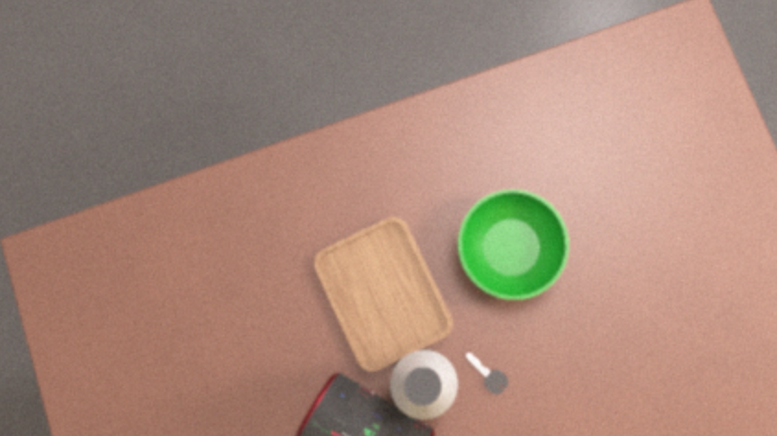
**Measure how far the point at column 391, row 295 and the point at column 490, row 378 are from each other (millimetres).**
Approx. 125 mm.

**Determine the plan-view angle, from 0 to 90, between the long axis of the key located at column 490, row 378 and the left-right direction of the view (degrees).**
Approx. 44°.

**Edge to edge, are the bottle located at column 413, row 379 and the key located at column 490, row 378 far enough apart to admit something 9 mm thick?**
Yes.

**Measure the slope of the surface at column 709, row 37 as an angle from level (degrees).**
Approx. 0°.

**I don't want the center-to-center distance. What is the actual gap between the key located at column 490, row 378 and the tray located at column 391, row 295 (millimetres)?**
Approx. 26 mm.

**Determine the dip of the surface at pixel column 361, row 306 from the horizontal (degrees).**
Approx. 0°.

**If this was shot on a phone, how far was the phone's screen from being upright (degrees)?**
Approx. 81°.

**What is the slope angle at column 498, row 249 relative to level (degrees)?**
Approx. 0°.

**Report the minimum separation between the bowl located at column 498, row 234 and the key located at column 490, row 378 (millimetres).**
Approx. 65 mm.

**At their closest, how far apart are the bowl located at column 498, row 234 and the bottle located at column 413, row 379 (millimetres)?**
Approx. 73 mm.

